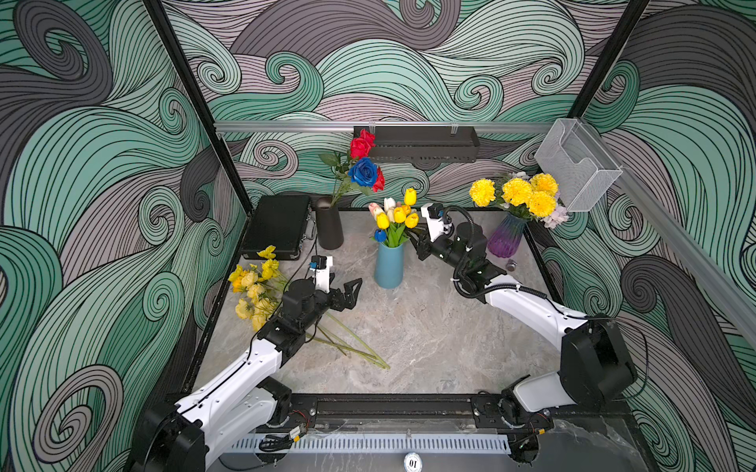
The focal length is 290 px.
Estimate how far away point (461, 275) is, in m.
0.653
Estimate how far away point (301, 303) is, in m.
0.605
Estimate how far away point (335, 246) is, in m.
1.108
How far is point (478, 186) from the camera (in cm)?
74.7
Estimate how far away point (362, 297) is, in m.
0.972
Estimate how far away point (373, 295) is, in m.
0.978
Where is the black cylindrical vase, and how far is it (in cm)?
(328, 215), 98.0 cm
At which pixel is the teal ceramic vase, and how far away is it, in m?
(389, 259), 0.873 m
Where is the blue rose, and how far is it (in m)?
(364, 172), 0.704 m
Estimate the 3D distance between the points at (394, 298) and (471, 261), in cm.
40.0
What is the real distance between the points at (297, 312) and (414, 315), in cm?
45.2
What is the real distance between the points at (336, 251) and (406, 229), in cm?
40.5
